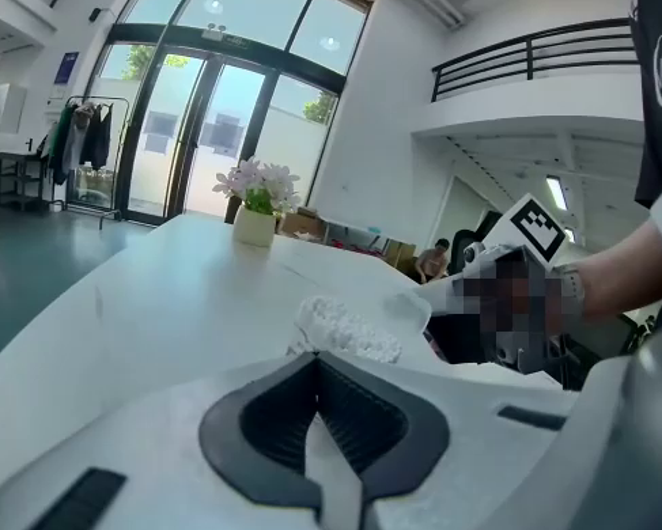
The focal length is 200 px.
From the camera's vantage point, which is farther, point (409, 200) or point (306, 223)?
point (409, 200)

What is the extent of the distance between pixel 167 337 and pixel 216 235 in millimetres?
341

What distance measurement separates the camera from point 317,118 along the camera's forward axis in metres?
2.46

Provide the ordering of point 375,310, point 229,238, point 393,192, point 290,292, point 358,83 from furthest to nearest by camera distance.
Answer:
point 393,192, point 358,83, point 229,238, point 375,310, point 290,292

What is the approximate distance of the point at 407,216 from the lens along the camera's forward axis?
3263mm

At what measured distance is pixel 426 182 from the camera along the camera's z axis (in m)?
3.15

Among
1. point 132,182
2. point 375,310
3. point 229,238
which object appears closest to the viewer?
point 375,310

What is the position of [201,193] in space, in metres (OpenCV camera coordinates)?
(-1.675, -0.924, 2.279)

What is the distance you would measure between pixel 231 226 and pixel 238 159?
7.636 ft

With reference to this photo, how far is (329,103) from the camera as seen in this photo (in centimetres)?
243.2

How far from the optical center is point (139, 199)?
6.418ft

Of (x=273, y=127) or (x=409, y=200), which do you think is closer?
(x=273, y=127)

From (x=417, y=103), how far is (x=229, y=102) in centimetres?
276.0

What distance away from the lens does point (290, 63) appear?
197.7 cm

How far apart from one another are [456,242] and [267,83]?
113.01 inches

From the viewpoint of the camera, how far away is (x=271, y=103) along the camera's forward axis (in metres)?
2.18

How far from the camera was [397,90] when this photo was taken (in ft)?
7.86

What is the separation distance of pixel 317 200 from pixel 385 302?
244.6 centimetres

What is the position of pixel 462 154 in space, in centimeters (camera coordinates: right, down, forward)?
(246.0, -198.2, 316.8)

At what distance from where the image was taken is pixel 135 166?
178.6cm

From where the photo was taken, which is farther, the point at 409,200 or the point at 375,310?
the point at 409,200

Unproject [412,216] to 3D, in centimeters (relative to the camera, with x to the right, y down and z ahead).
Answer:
(137.6, -79.6, 330.4)

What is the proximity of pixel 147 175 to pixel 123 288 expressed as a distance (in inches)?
116.51
